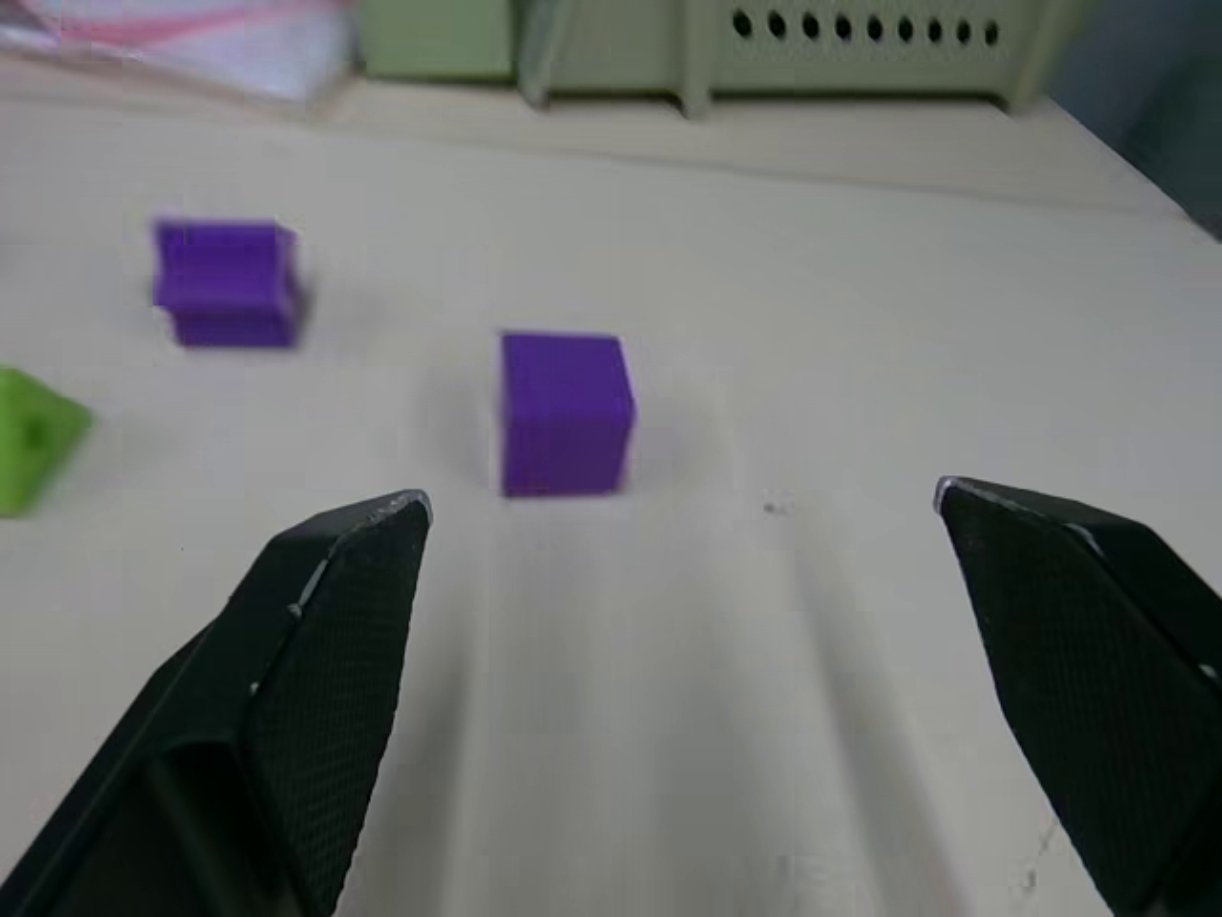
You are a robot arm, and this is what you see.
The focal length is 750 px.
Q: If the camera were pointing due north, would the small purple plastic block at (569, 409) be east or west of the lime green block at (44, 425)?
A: east
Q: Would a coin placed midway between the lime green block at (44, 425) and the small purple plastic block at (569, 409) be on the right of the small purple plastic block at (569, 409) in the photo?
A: no
